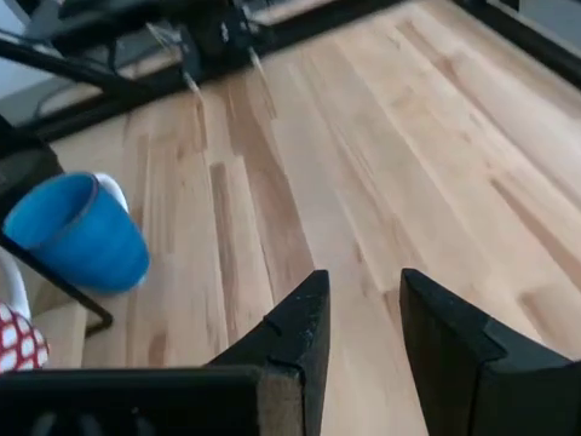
In camera coordinates, point column 179, row 85 has a depth of 65.7 cm.
The segment joining the blue mug at column 75, row 230 and point column 119, row 287 has a length of 8.7 cm.
Comparing point column 311, row 41 with the blue mug at column 75, row 230, the nearer to the camera is the blue mug at column 75, row 230.
Of point column 579, row 356 and point column 119, row 287, the one farther from the camera is point column 119, row 287.
